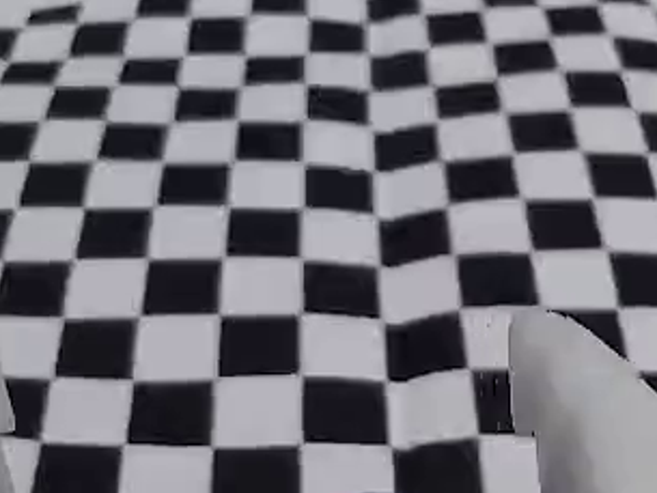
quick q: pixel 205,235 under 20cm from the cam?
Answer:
Nope
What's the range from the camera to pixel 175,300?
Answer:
~29.8cm
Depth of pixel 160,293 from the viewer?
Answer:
~30.0cm
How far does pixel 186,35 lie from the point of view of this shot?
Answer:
~39.4cm
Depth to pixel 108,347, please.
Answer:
~28.7cm
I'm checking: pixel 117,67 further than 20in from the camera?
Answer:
Nope
